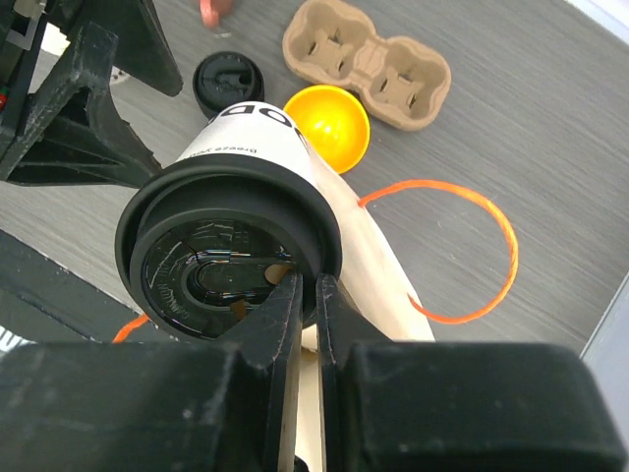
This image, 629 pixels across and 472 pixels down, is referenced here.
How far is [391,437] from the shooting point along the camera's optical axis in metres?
0.034

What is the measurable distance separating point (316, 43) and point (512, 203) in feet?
1.154

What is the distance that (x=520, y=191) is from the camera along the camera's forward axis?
0.549 m

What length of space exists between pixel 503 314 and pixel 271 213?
514 mm

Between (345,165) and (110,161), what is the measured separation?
321mm

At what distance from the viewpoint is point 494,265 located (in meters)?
0.545

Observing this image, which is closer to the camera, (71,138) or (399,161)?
(71,138)

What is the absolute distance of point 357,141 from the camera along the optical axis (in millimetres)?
484

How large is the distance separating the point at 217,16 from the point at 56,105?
413 millimetres

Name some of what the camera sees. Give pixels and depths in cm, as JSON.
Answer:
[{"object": "brown pulp cup carrier", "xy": [369, 64], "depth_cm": 47.6}, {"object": "yellow bowl", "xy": [329, 123], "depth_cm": 49.6}]

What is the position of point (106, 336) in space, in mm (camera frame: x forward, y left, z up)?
(500, 274, -132)

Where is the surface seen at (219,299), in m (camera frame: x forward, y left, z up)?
(0.155, 0.039, -0.026)

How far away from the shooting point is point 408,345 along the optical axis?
35 millimetres

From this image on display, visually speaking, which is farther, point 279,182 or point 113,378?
point 279,182

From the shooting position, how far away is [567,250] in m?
0.553

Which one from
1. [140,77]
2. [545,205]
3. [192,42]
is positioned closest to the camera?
[140,77]

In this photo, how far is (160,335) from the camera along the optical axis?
1.660 feet

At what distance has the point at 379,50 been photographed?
1.592 ft
